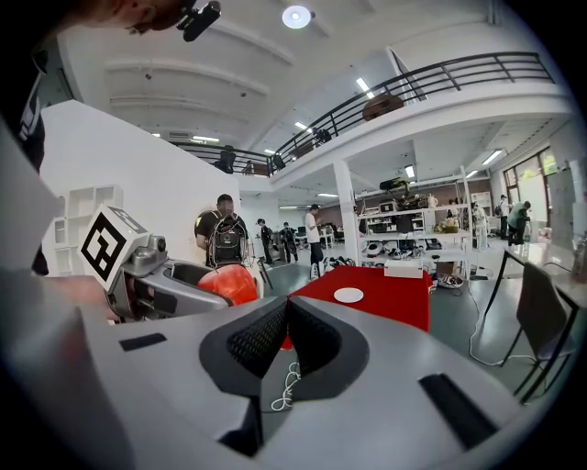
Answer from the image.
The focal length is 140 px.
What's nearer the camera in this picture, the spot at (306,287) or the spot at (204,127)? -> The spot at (306,287)
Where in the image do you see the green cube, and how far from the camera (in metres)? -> No green cube in view
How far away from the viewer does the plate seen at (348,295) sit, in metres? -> 0.68 metres
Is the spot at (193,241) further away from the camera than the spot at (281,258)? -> No
